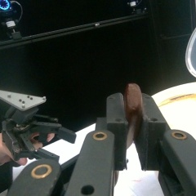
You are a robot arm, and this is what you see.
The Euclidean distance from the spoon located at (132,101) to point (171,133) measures 0.025 m.
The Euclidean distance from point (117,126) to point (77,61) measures 1.179 m.
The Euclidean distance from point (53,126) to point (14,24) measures 0.883 m.
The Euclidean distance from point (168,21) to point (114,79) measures 0.646 m.
